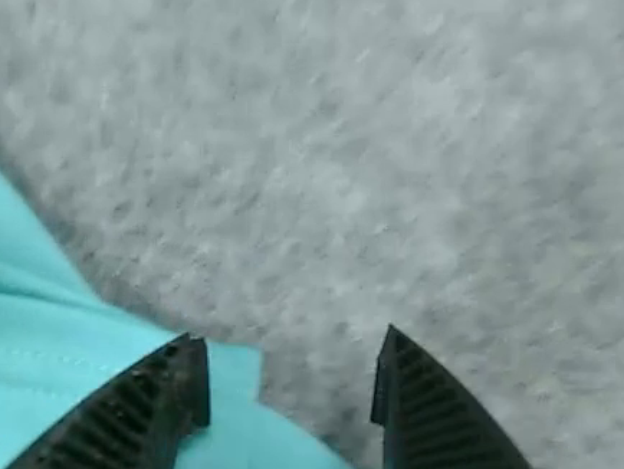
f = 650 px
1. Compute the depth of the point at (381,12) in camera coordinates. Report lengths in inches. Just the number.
6.1
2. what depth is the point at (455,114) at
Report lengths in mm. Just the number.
161
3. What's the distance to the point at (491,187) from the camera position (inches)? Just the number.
6.5
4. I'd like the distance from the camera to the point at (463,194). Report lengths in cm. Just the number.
16.3
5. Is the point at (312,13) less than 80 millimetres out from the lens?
No
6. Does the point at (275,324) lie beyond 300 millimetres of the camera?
No
